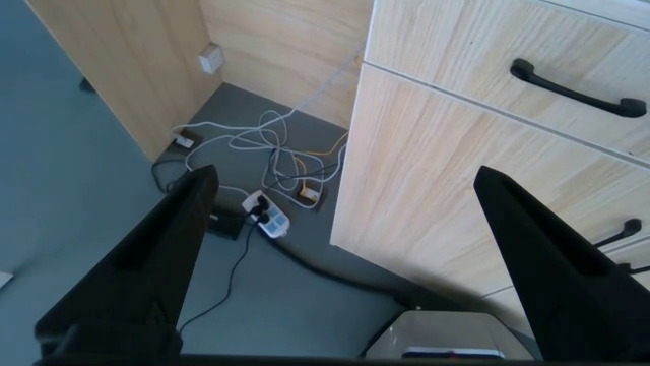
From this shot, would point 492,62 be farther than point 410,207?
No

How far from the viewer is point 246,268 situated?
0.981 metres

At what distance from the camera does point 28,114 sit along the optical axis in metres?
1.152

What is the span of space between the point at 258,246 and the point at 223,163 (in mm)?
307

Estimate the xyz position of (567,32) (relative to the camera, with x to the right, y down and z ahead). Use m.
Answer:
(0.212, -0.136, 0.299)

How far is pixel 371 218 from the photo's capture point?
0.740m

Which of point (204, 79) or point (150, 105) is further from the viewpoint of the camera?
point (204, 79)

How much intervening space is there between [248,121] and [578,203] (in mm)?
982

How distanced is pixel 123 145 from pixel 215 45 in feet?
1.491

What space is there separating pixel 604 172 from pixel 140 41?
101.6 centimetres

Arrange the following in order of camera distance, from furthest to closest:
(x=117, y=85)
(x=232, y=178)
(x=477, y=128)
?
(x=232, y=178), (x=117, y=85), (x=477, y=128)

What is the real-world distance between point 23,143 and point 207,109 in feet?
1.933

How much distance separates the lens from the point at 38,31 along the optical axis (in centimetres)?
132.7

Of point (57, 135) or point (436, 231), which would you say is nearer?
point (436, 231)

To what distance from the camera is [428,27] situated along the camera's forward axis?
0.348 meters

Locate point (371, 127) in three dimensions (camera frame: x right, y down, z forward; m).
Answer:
(0.068, -0.088, 0.508)

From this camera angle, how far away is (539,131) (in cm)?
39.2

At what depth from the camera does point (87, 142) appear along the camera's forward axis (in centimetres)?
112.1

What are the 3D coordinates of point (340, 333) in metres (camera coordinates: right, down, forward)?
(0.040, 0.402, 0.926)

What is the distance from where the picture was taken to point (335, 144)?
1168 millimetres

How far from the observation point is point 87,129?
3.750 feet

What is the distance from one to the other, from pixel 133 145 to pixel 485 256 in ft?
3.605

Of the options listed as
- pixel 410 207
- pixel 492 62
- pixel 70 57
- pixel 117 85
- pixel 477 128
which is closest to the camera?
pixel 492 62
